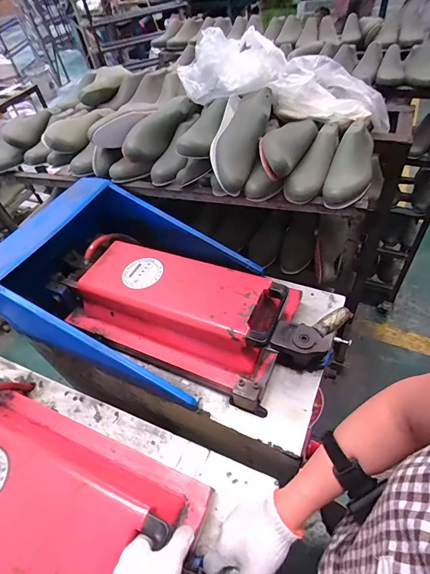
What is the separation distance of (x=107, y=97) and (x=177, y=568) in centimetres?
127.7

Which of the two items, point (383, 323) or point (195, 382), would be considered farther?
point (383, 323)

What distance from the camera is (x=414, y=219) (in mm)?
1389

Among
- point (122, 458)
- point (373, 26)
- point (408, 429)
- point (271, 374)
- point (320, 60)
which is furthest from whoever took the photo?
point (373, 26)

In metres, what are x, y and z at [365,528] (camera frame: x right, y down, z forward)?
(0.161, 0.259, 0.355)

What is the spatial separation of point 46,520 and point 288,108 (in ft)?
3.209

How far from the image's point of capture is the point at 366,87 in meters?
0.869

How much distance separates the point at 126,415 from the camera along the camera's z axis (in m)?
0.683

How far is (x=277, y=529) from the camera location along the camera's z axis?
44.3 cm

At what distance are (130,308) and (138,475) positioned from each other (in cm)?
32.2

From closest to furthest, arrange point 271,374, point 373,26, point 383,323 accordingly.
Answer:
point 271,374, point 373,26, point 383,323

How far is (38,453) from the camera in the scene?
532 mm

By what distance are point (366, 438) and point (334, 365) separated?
3.783ft

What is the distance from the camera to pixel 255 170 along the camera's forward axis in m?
0.748

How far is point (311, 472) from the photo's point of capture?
1.515ft

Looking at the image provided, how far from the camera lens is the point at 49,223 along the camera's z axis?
2.640 feet

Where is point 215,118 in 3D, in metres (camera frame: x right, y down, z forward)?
(0.001, -0.391, 0.773)

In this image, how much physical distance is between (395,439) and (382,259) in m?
1.346

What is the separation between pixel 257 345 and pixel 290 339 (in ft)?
0.294

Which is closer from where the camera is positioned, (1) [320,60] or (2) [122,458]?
(2) [122,458]

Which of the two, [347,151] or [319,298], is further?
[319,298]

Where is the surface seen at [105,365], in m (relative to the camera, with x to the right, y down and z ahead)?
(-0.234, 0.166, 0.706)

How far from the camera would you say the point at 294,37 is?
1.582m
